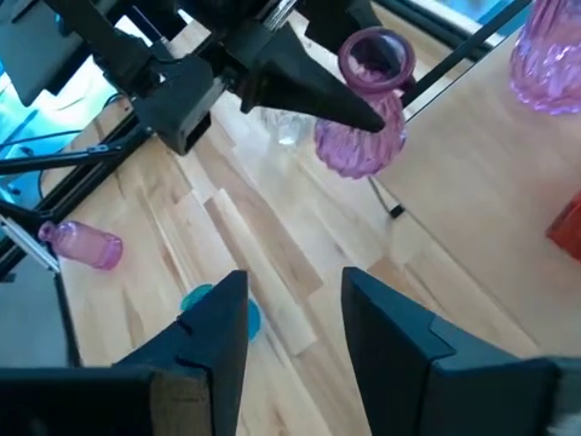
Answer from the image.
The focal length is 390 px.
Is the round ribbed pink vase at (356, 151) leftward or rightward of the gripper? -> right
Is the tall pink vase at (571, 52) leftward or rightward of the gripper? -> right
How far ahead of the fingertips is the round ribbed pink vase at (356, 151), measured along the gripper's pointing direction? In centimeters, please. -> 15
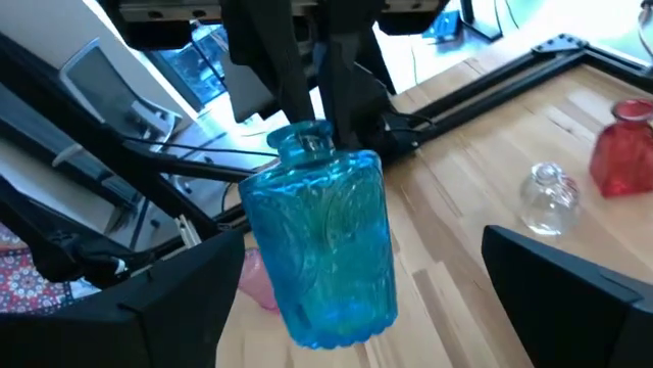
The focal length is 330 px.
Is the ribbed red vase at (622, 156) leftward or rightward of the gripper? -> right
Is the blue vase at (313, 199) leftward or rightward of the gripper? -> left
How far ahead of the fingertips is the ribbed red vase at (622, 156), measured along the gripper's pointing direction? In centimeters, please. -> 25
